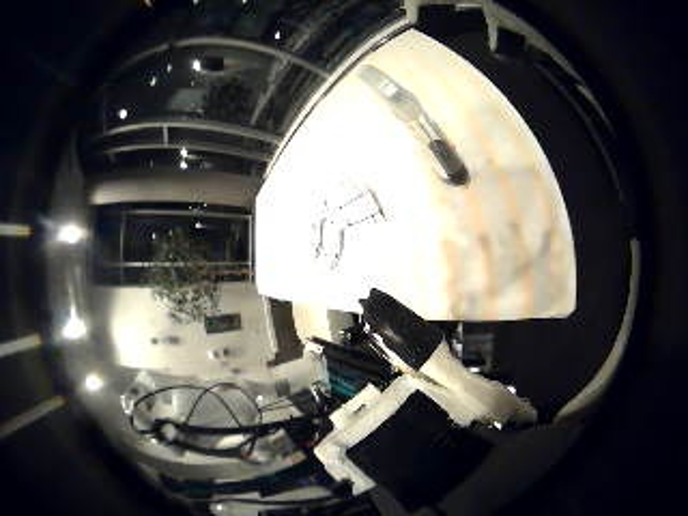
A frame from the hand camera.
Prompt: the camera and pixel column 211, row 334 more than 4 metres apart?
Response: no

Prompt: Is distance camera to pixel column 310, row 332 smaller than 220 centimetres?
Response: yes

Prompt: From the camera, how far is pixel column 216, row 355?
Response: From the lens, pixel column 216, row 355 is about 230.8 centimetres away.

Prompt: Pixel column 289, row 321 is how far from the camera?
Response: The estimated depth of pixel column 289, row 321 from the camera is 262.1 centimetres.

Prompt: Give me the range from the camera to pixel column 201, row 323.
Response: Pixel column 201, row 323 appears at a camera distance of 235.7 centimetres.

